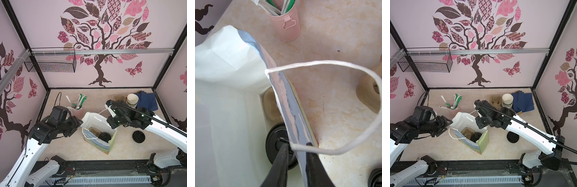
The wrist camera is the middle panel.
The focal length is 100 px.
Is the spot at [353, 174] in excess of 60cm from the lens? no
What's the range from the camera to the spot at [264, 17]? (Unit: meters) approximately 0.440m
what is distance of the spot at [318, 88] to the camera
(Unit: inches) approximately 13.7in
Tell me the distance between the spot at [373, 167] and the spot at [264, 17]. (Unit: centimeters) approximately 62.2cm
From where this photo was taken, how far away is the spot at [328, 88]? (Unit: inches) approximately 13.4in
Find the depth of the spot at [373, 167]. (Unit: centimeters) approximately 28.6cm
